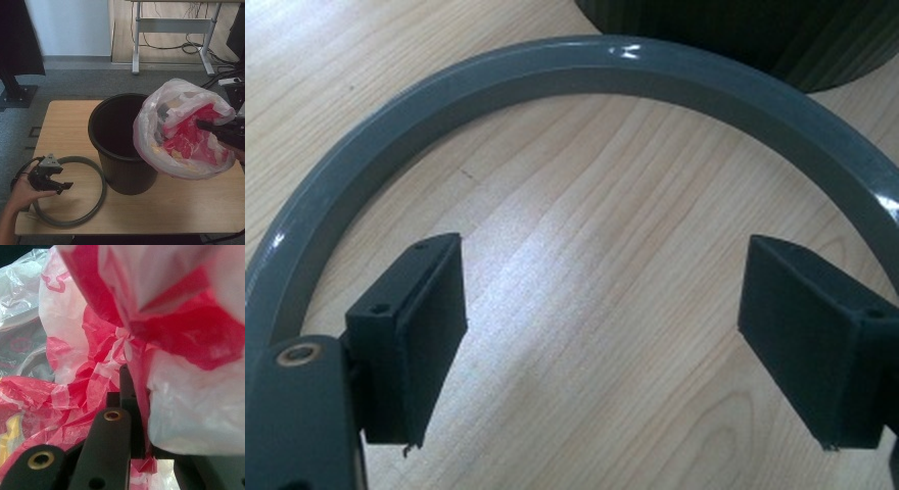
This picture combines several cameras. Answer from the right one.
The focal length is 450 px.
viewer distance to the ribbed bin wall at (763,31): 17.3 cm
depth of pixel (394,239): 17.4 cm
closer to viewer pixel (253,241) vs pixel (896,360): pixel (896,360)
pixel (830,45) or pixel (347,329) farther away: pixel (830,45)
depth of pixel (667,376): 15.9 cm
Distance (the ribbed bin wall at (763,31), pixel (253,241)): 21.6 cm
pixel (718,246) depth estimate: 17.8 cm
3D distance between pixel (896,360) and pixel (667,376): 9.6 cm
